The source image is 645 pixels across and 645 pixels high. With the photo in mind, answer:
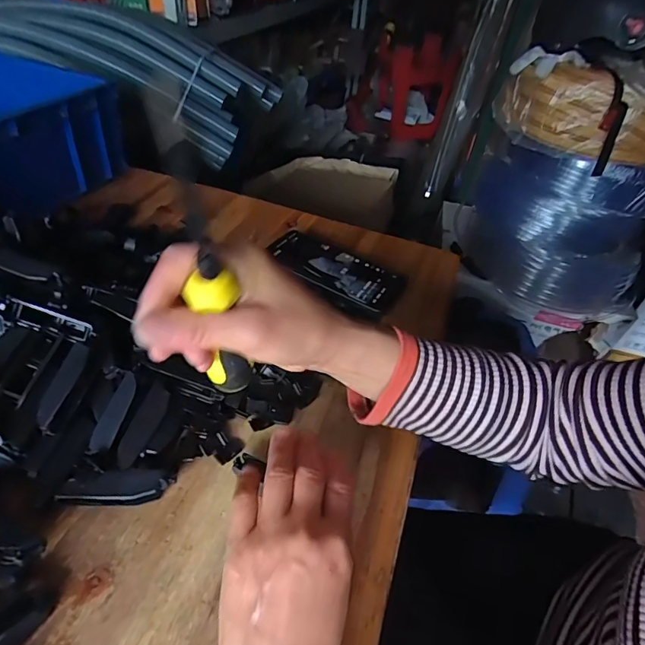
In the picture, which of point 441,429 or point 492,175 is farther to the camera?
point 492,175

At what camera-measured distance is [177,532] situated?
0.972 ft

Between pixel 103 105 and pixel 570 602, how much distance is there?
0.760 meters

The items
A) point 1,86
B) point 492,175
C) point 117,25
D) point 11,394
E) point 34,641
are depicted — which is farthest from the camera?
point 492,175

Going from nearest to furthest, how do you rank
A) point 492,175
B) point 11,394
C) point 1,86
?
point 11,394 → point 1,86 → point 492,175

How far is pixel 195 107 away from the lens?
83.6 centimetres

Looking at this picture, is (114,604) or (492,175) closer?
(114,604)

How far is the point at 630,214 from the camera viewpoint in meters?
0.833

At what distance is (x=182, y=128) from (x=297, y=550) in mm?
850

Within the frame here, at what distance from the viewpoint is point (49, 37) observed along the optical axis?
79.6cm

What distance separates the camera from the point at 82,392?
0.328m

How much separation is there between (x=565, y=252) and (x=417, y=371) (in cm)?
71.5

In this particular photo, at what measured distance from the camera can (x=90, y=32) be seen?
0.804 metres

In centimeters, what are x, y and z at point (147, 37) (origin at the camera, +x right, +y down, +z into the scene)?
(-33.9, -55.1, 83.0)

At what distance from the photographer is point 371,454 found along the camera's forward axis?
13.75 inches

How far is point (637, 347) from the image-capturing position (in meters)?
1.022

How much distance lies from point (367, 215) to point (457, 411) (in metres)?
0.922

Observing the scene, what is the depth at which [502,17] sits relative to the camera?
89.0 cm

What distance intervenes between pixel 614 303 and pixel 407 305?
0.654 metres

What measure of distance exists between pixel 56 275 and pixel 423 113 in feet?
8.330

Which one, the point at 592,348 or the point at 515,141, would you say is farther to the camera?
the point at 592,348

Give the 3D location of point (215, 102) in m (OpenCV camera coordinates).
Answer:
(-0.209, -0.432, 0.842)

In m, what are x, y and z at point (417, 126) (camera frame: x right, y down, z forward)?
(0.554, -1.136, 2.489)
